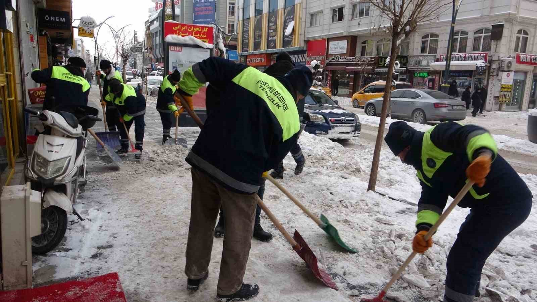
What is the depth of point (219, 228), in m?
3.998
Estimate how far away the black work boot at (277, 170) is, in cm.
632.0
